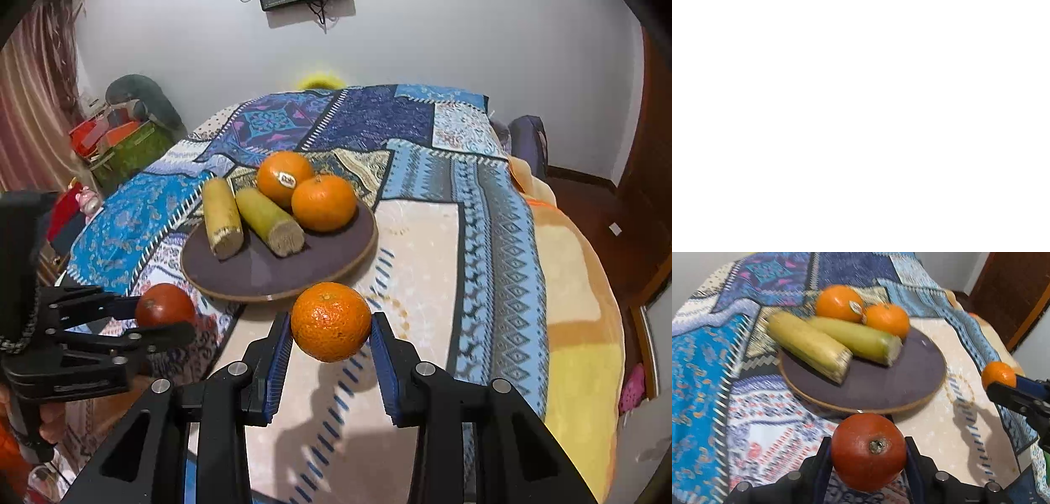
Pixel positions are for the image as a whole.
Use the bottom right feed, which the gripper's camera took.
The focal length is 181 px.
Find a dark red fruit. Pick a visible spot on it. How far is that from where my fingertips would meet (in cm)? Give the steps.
Where the fingertips would meet: at (868, 442), depth ≈ 13.1 cm
Dark red fruit: at (868, 451), depth ≈ 9.1 cm
Ahead = object depth - fingertip depth = 9.1 - 13.1 = -4.0 cm
Right of the fingertips ≈ 0.0 cm
Down from the fingertips ≈ -0.6 cm
Distance = √(ahead² + right² + down²) = √((-4.0)² + 0.0² + (-0.6)²) = 4.0 cm
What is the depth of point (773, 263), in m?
0.299
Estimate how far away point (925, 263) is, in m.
1.263
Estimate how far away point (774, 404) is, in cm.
15.9
